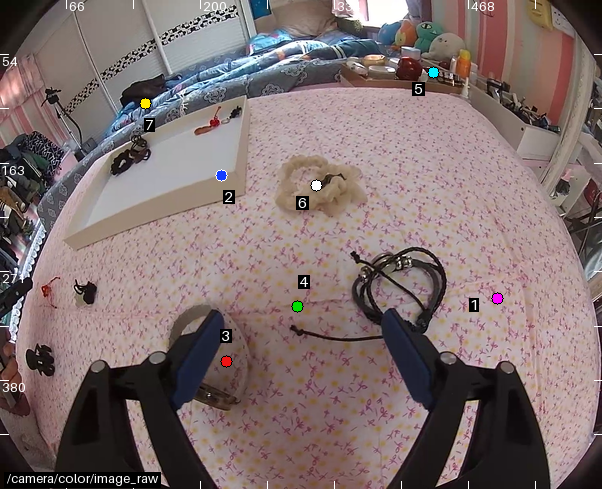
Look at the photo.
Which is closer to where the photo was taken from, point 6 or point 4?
point 4
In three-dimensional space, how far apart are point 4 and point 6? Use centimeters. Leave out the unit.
11.5
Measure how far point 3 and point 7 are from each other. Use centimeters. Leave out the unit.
195.5
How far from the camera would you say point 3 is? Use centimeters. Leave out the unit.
14.9
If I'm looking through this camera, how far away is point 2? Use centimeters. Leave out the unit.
21.0
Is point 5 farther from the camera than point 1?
Yes.
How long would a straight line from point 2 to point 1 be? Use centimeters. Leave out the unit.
27.9
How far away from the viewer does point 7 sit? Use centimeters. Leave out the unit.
121.1
